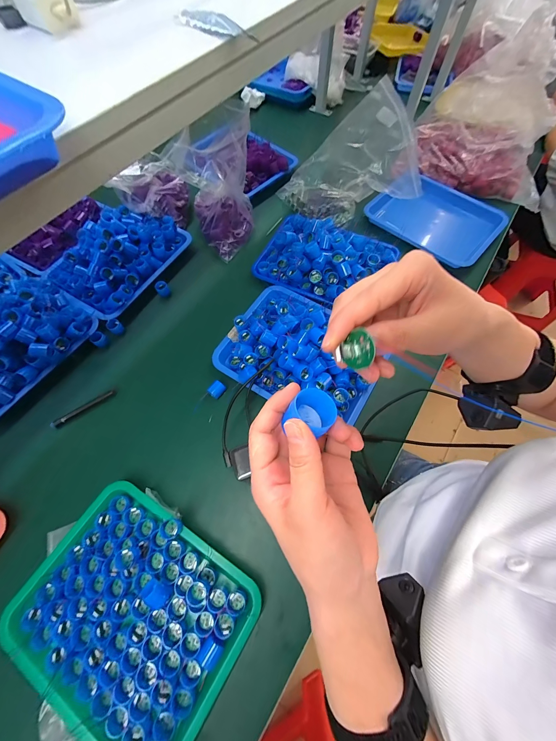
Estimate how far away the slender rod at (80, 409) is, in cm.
60.6
